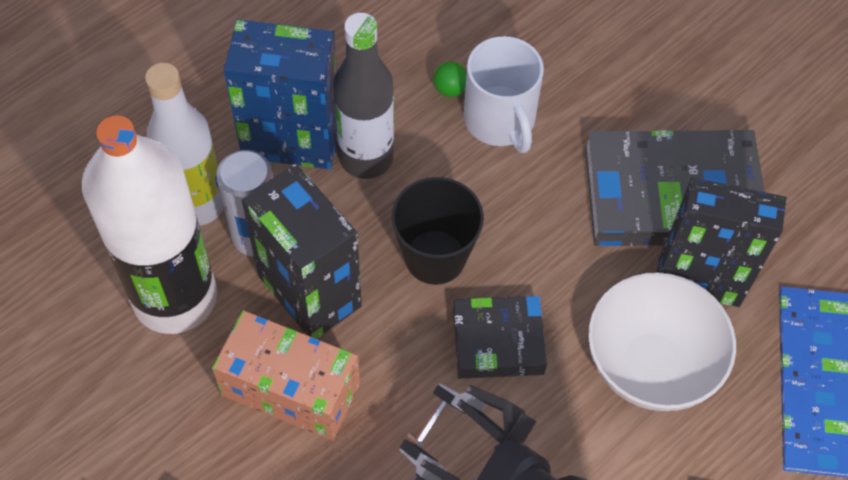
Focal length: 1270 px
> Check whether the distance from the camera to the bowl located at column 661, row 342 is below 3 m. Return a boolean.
True
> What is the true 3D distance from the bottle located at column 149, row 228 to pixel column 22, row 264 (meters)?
0.29
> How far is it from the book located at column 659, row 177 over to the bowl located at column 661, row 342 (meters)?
0.18
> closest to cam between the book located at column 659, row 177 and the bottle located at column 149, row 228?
bottle
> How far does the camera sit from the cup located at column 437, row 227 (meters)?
1.35
